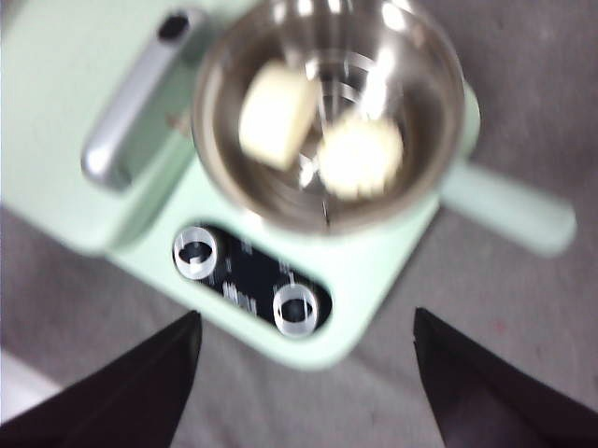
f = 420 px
Question: How wide does the hand have to open to take the loaf seen at x=277, y=114, in inches? Round it. Just the number.
Answer: 2

Question: how far away is the loaf seen at x=277, y=114 from the camera in this shot
I need it in inches. Round it. Just the number.
Answer: 10

Question: Checking: how far is the steamer seen at x=329, y=200 from my camera right now, in inches? Round it. Just the number.
Answer: 10

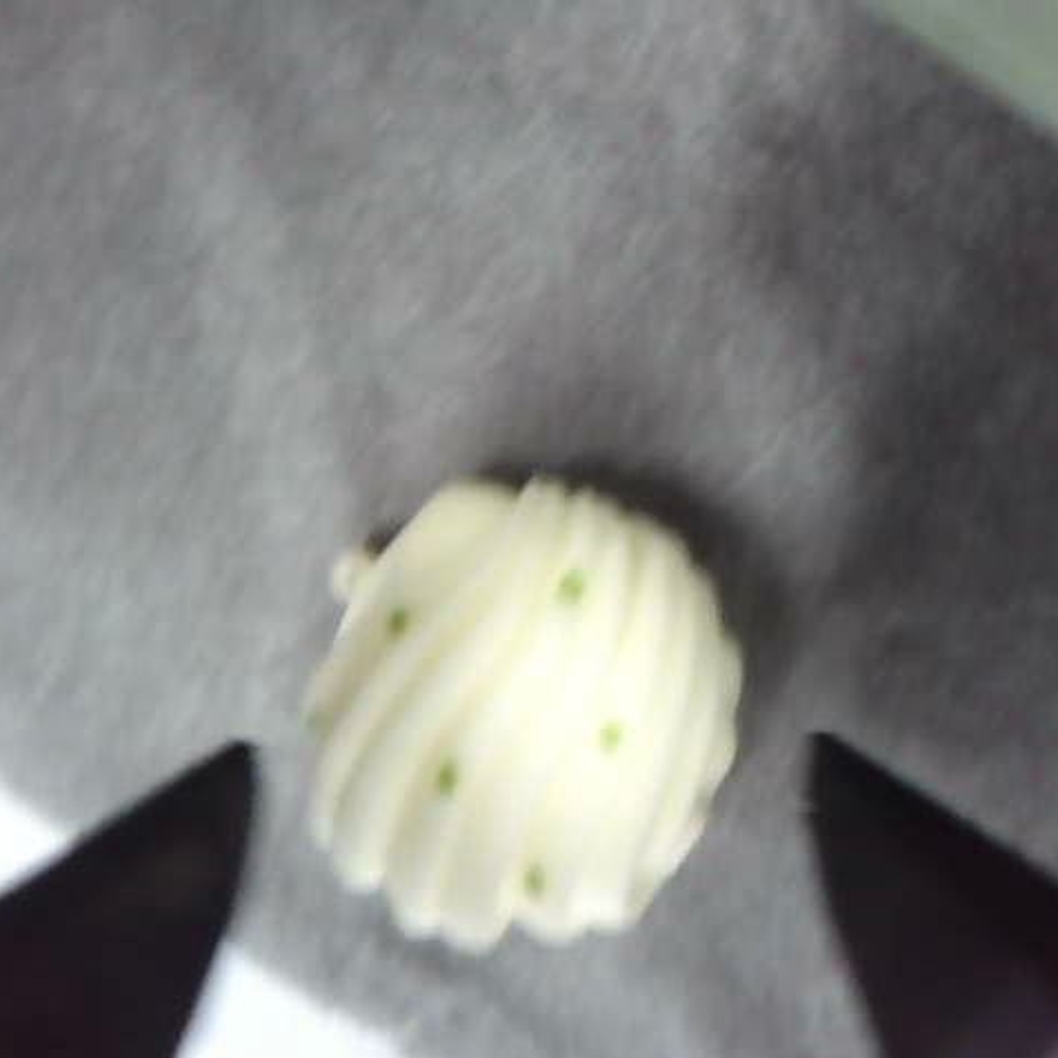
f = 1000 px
Question: How wide does the hand have to open to take the ridged bun seen at x=523, y=714, in inches? Round it. Just the number.
Answer: 2

Question: how far away is the ridged bun seen at x=523, y=714 from the camera in this shot
I need it in inches. Round it. Just the number.
Answer: 4

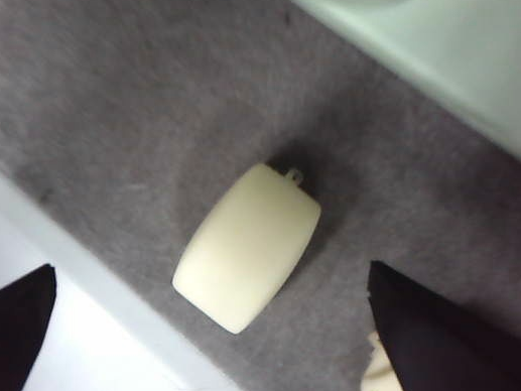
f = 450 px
Question: how far away is the smooth bun seen at x=248, y=246 from the camera in this shot
I need it in inches. Round it. Just the number.
Answer: 6

